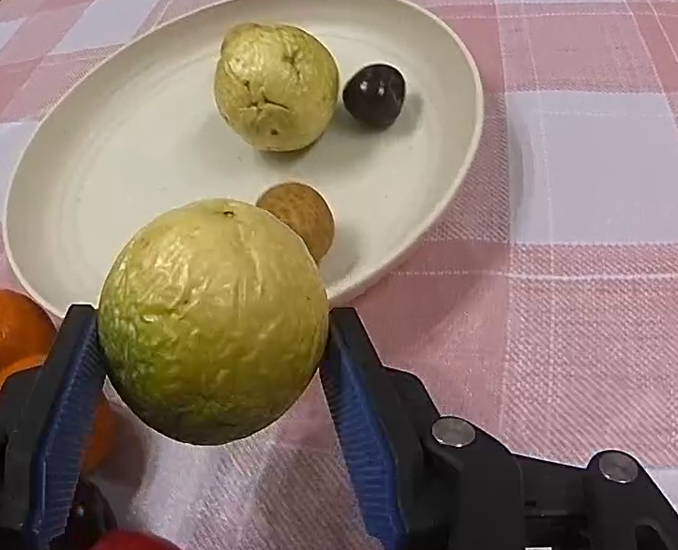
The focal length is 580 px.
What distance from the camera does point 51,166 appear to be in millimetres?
234

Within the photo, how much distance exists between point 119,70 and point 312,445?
20.8cm

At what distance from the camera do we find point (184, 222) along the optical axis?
0.344ft

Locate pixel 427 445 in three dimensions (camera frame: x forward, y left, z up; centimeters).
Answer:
(8.5, -1.4, -2.6)

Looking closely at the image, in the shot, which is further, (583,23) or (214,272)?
(583,23)

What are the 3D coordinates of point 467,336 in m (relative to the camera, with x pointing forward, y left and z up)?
(0.168, -0.039, -0.019)

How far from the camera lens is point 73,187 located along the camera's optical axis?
0.773ft

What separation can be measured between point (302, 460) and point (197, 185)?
12.1cm

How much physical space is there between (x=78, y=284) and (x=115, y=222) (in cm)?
3.4

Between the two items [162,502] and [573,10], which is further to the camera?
[573,10]

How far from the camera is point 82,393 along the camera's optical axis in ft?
0.310

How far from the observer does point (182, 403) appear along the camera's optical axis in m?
0.099

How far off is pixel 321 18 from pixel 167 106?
8.7 cm

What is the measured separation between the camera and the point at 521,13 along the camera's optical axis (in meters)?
0.252

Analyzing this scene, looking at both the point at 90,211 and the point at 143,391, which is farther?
the point at 90,211

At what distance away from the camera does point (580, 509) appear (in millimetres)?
76

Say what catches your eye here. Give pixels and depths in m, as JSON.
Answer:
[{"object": "yellow-green guava", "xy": [214, 319], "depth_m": 0.096}, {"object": "dark plum", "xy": [373, 96], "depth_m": 0.208}, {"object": "dark fruit", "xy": [87, 520], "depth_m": 0.132}]

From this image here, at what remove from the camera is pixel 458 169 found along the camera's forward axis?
169mm
